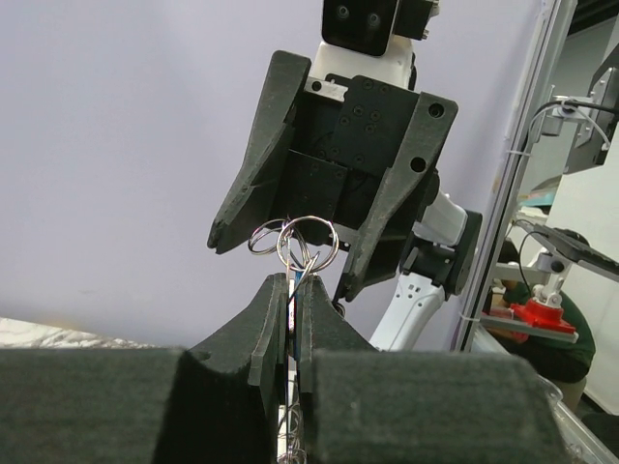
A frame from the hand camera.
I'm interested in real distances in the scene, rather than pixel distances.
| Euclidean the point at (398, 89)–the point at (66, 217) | 77 centimeters. |
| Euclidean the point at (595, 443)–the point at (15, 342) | 112 centimeters. |
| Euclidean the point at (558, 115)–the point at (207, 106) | 62 centimeters. |
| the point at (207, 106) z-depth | 69 centimeters. |
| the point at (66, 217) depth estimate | 75 centimeters. |
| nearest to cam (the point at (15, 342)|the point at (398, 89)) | The point at (398, 89). |
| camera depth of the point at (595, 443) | 74 centimeters. |
